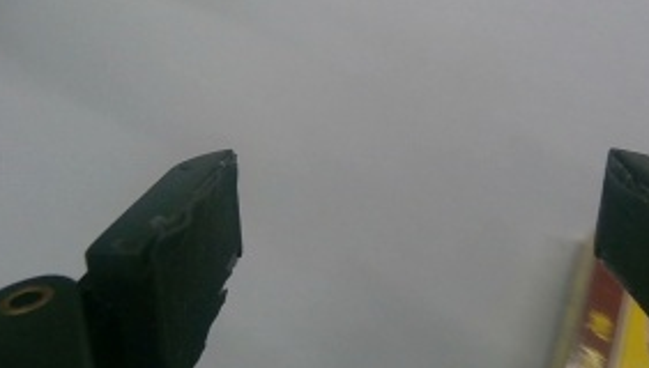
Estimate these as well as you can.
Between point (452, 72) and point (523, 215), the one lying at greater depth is point (452, 72).
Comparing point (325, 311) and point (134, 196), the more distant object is point (134, 196).
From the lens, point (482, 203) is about 184 mm away.
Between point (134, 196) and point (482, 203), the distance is 132 mm.
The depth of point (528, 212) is 180 mm.
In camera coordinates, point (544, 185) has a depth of 185 mm.
